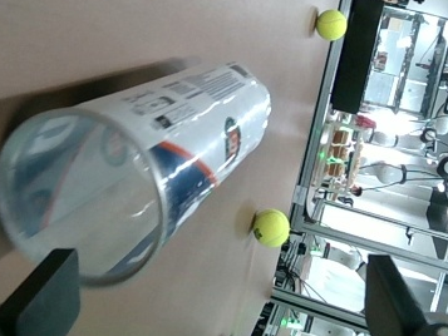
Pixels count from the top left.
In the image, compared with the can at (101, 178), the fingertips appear lower.
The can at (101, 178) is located 9 cm from the end effector's fingertips.
